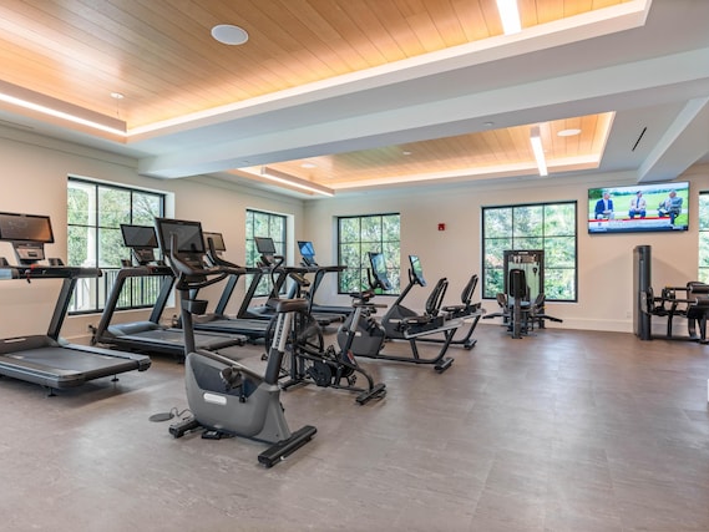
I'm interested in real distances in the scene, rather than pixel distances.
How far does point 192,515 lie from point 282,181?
7092 mm

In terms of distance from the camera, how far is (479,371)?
194 inches

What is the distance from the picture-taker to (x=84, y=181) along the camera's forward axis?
6115 millimetres

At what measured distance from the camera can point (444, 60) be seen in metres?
3.65

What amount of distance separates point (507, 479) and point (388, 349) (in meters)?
3.76

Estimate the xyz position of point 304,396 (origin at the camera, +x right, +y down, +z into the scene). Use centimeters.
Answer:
(-46, 121, 390)

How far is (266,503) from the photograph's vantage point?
2.13m

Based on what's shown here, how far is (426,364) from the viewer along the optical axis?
522cm

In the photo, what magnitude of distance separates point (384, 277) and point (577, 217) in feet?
14.7

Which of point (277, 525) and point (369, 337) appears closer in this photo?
point (277, 525)

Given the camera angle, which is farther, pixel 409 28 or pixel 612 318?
pixel 612 318

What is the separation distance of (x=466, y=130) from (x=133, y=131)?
14.5ft

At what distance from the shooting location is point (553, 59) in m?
3.46

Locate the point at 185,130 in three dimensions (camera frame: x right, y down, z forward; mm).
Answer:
(-2132, -1706, 5226)

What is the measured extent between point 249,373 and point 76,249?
4780 millimetres

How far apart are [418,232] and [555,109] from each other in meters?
5.71

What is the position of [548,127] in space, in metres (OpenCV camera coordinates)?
(2.63, -1.88, 5.85)

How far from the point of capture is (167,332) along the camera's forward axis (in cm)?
597

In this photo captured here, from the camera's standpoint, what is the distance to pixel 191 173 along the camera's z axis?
6595 mm

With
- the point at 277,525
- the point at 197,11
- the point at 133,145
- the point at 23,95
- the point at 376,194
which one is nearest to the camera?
the point at 277,525

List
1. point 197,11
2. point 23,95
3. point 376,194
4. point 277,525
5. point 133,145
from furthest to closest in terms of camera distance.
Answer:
point 376,194 → point 133,145 → point 23,95 → point 197,11 → point 277,525

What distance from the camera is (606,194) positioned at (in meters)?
7.95

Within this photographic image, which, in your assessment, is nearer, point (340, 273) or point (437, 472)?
point (437, 472)
